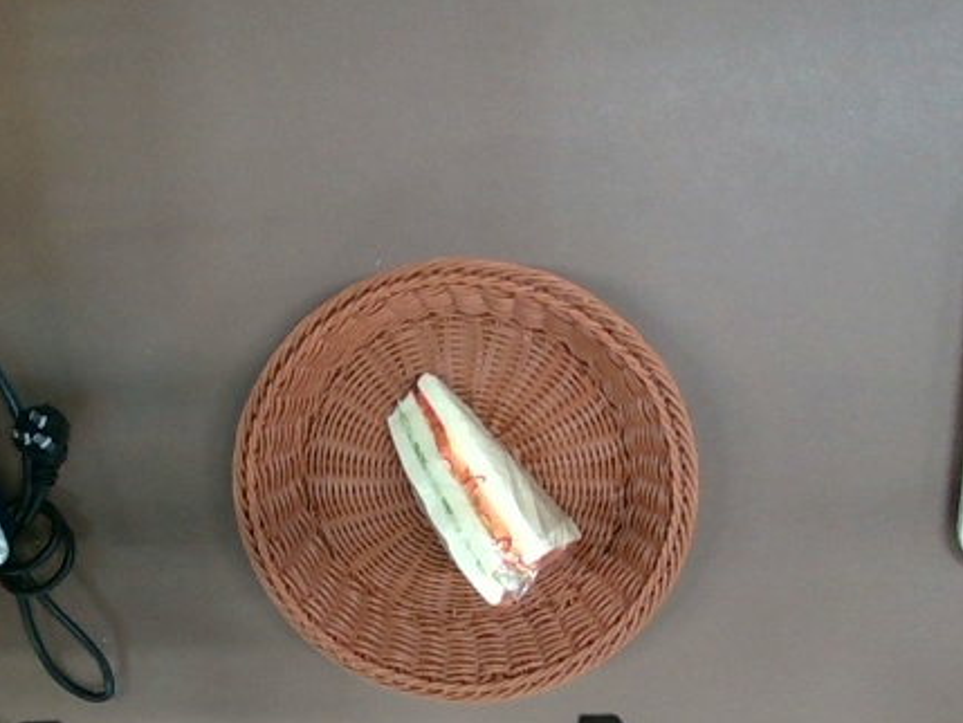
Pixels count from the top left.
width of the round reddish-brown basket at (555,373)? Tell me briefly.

Around 11.6 inches across.

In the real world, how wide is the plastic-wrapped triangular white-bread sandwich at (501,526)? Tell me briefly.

About 2.5 inches.

